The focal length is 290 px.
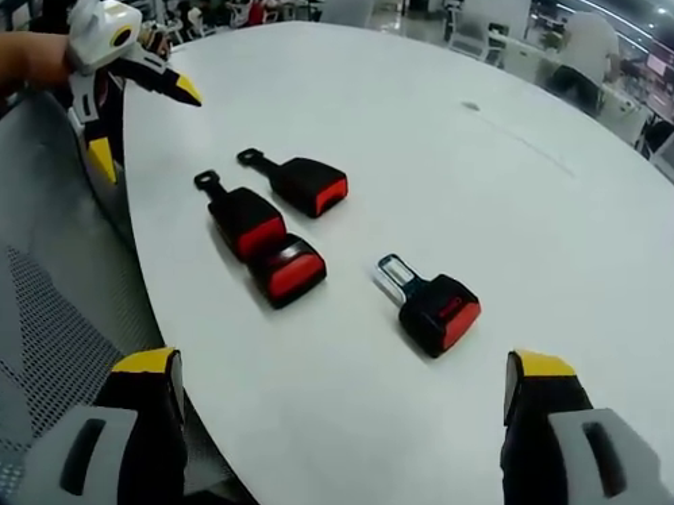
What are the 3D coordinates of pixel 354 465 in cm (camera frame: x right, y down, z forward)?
(1.2, 13.6, 14.6)

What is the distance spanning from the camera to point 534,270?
252mm

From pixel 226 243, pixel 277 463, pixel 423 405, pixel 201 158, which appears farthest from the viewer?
pixel 201 158

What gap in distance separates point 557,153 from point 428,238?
1.536 feet

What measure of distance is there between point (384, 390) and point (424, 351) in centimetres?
4.3

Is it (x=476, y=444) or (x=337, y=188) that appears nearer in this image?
(x=476, y=444)

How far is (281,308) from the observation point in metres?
0.219

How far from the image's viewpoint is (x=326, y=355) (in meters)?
0.197

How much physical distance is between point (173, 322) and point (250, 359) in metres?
0.075

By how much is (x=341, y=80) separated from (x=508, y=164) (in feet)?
1.364

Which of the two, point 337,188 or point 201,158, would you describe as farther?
point 201,158

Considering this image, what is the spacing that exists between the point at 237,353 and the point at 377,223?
0.587 ft

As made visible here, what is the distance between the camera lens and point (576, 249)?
10.83 inches

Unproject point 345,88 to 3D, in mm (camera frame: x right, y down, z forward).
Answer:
(19, -351, 544)

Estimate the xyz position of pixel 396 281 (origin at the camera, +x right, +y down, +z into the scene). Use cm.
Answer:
(5.0, 2.5, 23.9)

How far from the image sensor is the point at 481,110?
1.809ft

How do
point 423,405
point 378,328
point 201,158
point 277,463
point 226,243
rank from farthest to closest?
point 201,158
point 226,243
point 378,328
point 423,405
point 277,463

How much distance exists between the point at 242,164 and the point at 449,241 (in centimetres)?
26.8

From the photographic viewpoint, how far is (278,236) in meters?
0.240

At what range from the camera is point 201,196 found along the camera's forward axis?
303mm

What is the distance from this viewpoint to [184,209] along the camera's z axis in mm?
288

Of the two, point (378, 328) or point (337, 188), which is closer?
point (378, 328)

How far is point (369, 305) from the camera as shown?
22.5 centimetres
